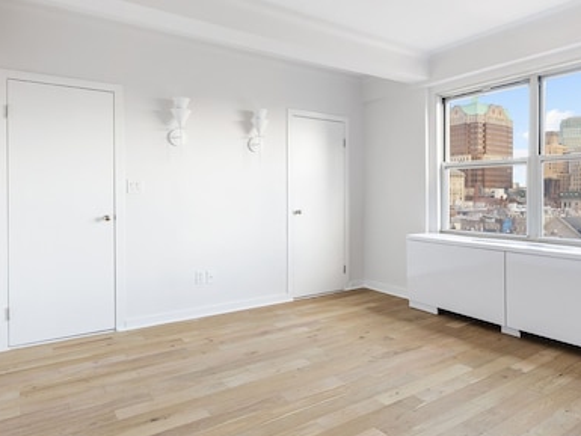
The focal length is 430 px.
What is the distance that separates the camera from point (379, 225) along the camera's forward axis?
5.16 metres

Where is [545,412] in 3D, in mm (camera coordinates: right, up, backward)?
(1395, -1065, -2213)

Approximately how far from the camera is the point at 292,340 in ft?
11.8

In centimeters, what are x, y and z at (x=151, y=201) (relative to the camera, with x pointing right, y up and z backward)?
(-121, 16, -414)

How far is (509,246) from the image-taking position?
3355mm

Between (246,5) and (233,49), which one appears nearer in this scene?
(246,5)

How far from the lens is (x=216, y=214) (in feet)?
14.6

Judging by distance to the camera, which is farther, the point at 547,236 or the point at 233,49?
the point at 233,49

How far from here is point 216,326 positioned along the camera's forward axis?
405 centimetres

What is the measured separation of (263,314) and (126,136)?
2.06 metres

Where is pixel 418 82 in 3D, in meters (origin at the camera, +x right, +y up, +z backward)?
(1.39, 1.47, -4.46)

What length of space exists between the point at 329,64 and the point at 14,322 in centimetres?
328

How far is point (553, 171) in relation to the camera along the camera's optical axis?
344 cm

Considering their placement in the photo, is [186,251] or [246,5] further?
[186,251]

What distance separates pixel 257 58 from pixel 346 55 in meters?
1.13

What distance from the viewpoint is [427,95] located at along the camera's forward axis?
4.47m

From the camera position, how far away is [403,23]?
3.55m

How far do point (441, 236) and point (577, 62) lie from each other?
1.98m

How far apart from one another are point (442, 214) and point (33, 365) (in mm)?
3749

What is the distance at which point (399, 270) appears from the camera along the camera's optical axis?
4910mm

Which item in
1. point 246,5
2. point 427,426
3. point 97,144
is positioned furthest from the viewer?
point 97,144

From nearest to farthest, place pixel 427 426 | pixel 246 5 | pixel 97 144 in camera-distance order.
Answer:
pixel 427 426, pixel 246 5, pixel 97 144

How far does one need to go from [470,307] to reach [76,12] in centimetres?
413
